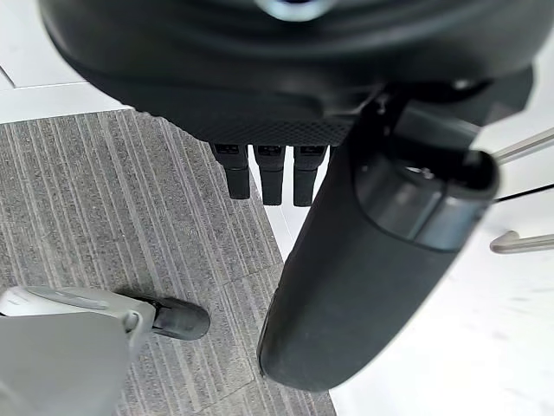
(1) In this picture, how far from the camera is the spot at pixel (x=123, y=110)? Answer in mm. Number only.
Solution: 585
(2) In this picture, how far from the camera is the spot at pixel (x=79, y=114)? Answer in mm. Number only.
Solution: 549
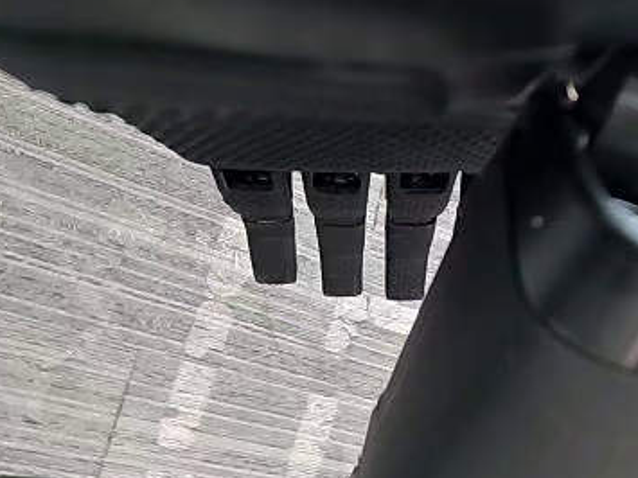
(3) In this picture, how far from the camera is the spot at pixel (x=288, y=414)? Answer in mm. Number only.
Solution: 647
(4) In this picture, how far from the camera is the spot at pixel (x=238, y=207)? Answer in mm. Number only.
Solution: 140
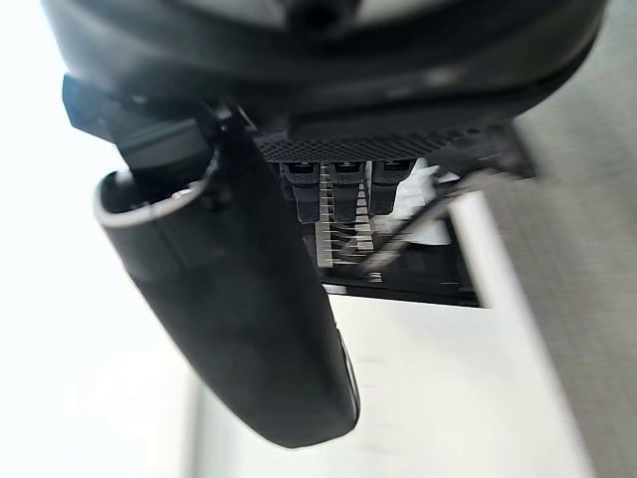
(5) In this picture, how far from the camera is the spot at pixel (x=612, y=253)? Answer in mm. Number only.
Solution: 578
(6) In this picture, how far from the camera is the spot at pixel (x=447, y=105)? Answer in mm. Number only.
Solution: 51
